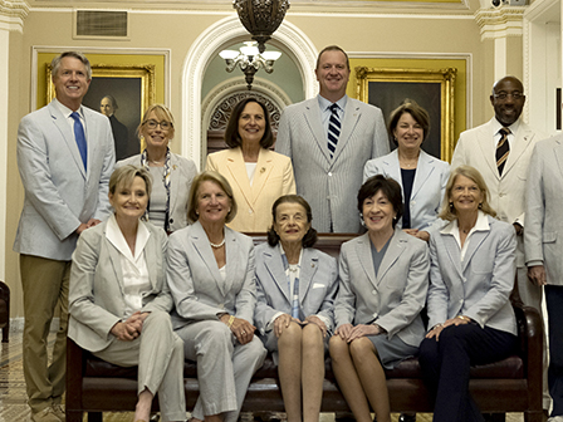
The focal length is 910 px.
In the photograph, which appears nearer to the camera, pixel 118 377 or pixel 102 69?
pixel 118 377

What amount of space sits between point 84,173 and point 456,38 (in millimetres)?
7164

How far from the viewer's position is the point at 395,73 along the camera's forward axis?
10546mm

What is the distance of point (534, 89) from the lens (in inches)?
394

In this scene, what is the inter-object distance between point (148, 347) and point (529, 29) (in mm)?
7701

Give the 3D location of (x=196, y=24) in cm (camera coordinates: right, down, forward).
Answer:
(-97, -214, 1052)

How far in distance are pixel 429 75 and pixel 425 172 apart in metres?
6.39

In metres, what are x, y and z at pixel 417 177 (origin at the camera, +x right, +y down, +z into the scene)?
(0.66, -0.16, 4.41)

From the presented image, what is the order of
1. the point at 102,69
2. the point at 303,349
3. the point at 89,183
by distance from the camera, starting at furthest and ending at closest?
the point at 102,69
the point at 89,183
the point at 303,349

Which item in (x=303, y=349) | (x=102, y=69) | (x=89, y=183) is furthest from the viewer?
(x=102, y=69)

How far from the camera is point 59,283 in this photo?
14.3 feet

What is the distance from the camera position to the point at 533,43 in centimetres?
1016

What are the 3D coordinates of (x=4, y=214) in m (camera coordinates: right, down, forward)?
(-3.07, 0.04, 10.14)

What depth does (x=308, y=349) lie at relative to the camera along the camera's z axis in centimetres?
370

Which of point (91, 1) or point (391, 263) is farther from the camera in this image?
point (91, 1)

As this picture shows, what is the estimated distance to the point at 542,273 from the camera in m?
4.24

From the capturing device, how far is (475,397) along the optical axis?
386cm

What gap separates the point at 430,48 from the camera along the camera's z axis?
1063 cm

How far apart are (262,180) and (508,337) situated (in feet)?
4.64

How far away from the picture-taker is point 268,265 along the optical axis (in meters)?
4.00

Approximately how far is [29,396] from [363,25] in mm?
7292

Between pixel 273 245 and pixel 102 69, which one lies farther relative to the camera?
pixel 102 69

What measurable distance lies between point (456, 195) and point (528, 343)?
0.71 metres
